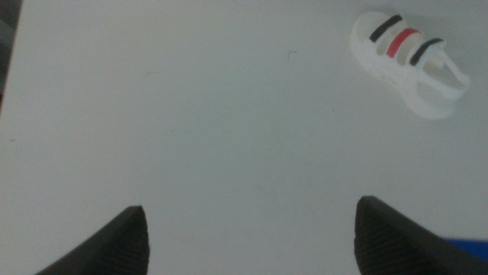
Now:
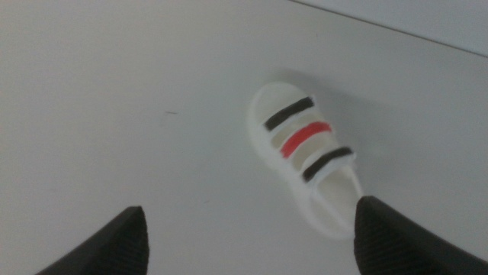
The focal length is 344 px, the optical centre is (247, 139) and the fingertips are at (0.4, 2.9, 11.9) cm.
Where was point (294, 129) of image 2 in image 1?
[393, 36]
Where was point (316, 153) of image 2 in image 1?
[415, 47]
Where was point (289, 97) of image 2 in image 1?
[381, 18]
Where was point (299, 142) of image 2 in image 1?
[399, 43]
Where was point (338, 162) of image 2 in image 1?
[435, 47]
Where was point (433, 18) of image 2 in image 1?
out of view
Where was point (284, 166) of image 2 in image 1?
[391, 65]
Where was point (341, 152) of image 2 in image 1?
[434, 41]
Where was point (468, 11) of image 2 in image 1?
out of view
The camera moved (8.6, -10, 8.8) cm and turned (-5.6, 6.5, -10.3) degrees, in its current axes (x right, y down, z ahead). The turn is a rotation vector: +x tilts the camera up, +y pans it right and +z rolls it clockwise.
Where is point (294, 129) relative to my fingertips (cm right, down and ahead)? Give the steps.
Same point in image 1: (393, 36)
Lens distortion: small
Without the rotation = (393, 36) rotated by (5.6, -6.5, 10.3) degrees = (371, 28)
Disparity in y = 28 - 129 = -101 px
Pixels from centre = 28 - 139 = -111 px
Depth = (focal length * move down - pixels from centre * move ahead) / disparity = (344 * (-10) - (-111) * 8.8) / (-101) = (-3440 - (-976.8)) / (-101) = -2463.2 / (-101) = 24.4 cm
Right of the camera = (x - centre x) * depth / focal length = (294 - 247) * 24.4 / 344 = 3.3 cm
Down from the camera = (y - centre y) * depth / focal length = (129 - 139) * 24.4 / 344 = -0.7 cm
From the fingertips = (right, down, depth) - fingertips = (3.3, -0.7, 24.4) - (0.4, 2.9, 11.9) = (2.9, -3.6, 12.5) cm
Would closing now pinch that exact spot? no
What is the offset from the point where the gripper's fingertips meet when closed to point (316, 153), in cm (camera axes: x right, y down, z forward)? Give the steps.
Same point in image 1: (415, 47)
Lens distortion: small
Without the rotation = (415, 47) rotated by (5.6, -6.5, 10.3) degrees = (389, 43)
Disparity in y = 43 - 153 = -110 px
Pixels from centre = 43 - 139 = -96 px
Depth = (focal length * move down - pixels from centre * move ahead) / disparity = (344 * (-10) - (-96) * 8.8) / (-110) = (-3440 - (-844.8)) / (-110) = -2595.2 / (-110) = 23.6 cm
Right of the camera = (x - centre x) * depth / focal length = (316 - 247) * 23.6 / 344 = 4.7 cm
Down from the camera = (y - centre y) * depth / focal length = (153 - 139) * 23.6 / 344 = 1.0 cm
From the fingertips = (right, down, depth) - fingertips = (4.7, 1.0, 23.6) - (0.4, 2.9, 11.9) = (4.3, -1.9, 11.7) cm
Would closing now pinch that exact spot? no
